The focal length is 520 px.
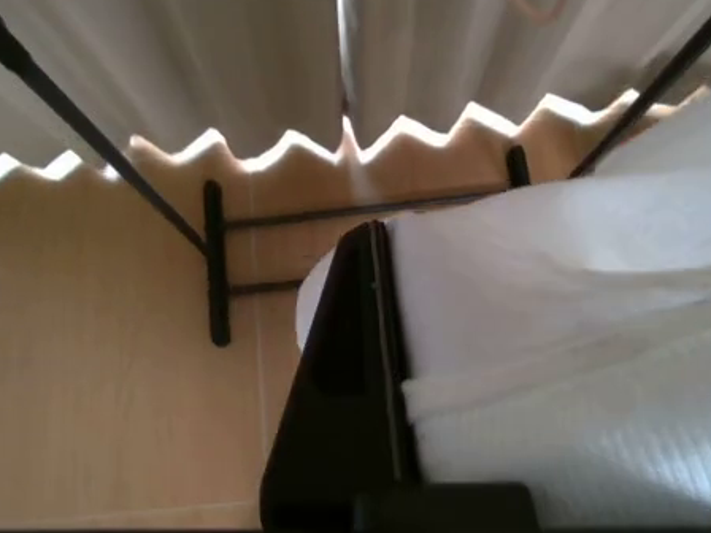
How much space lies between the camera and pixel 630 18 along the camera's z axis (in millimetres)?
1002

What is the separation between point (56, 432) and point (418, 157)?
1.062 m

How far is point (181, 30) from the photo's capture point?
0.839m

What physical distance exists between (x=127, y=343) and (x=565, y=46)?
113.3 cm

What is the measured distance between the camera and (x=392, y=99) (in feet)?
3.797

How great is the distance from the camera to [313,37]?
35.54 inches

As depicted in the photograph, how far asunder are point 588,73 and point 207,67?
0.842 meters

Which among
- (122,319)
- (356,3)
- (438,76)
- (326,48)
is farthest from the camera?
(122,319)

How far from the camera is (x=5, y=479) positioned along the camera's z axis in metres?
1.124

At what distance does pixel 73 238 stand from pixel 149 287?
24.1 cm

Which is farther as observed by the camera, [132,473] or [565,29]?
[132,473]

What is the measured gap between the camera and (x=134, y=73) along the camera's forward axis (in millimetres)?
968

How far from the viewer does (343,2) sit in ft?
2.727

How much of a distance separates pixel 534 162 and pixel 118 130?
3.309 ft

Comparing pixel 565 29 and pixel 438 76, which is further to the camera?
pixel 438 76

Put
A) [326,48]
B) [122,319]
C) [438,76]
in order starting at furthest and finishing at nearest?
[122,319] > [438,76] > [326,48]

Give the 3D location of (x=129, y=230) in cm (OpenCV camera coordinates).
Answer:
(-55.7, -8.9, 127.2)

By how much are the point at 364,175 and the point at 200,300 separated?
0.500 meters

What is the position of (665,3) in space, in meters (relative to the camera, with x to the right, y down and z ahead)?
(0.568, -0.482, 0.944)

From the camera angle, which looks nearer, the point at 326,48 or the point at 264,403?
the point at 326,48

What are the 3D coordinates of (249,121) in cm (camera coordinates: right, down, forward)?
(-23.1, -32.0, 113.4)

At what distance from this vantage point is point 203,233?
1247 mm

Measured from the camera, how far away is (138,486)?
1.118m
